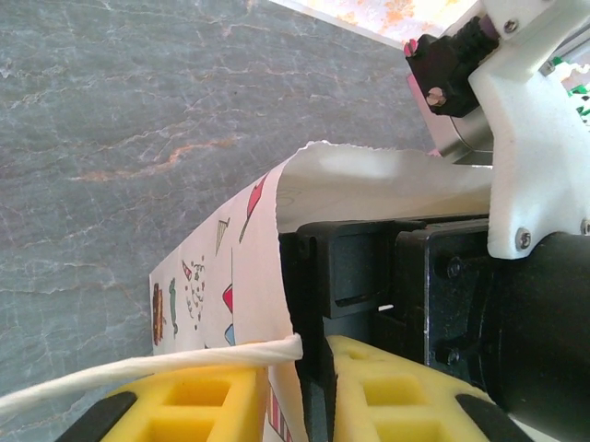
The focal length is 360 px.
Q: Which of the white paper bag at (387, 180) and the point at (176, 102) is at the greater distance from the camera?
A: the point at (176, 102)
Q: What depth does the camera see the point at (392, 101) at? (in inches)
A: ~23 inches
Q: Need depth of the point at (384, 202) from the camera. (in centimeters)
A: ~15 centimeters
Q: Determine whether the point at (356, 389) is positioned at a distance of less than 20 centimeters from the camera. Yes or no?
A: yes
